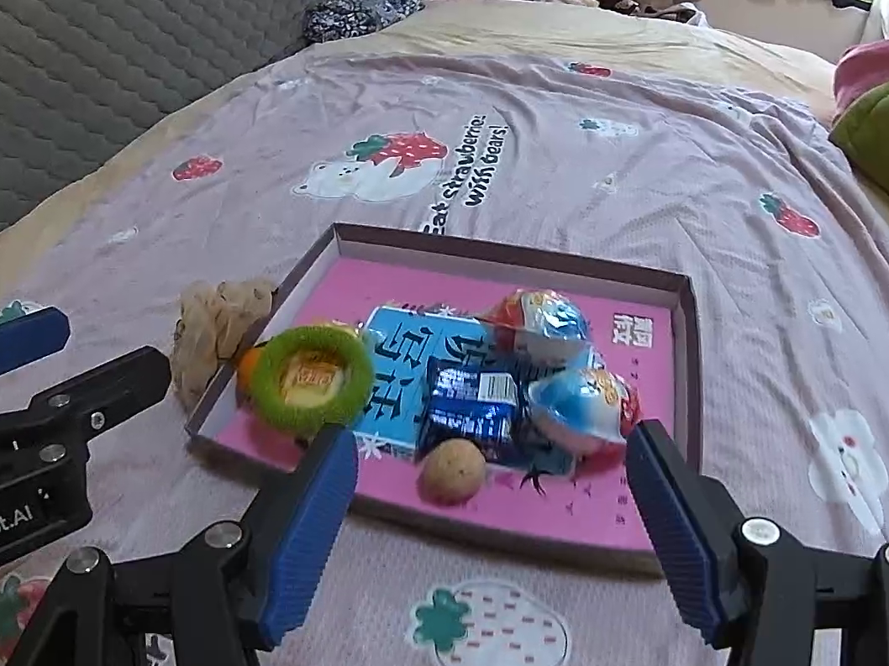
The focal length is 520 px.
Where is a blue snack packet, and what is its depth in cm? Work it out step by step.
Pixel: (469, 401)
Edge pixels: (425, 407), (519, 416)
Apparent size = sqrt((519 - 425)^2 + (416 - 407)^2) = 94 px
Real size ≈ 5.4 cm
Depth = focal length * real size / apparent size = 520 * 5.4 / 94 = 29.9 cm
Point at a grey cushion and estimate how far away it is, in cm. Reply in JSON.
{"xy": [91, 48], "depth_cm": 57.7}
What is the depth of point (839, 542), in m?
0.23
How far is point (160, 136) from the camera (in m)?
0.66
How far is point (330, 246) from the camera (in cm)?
42.8
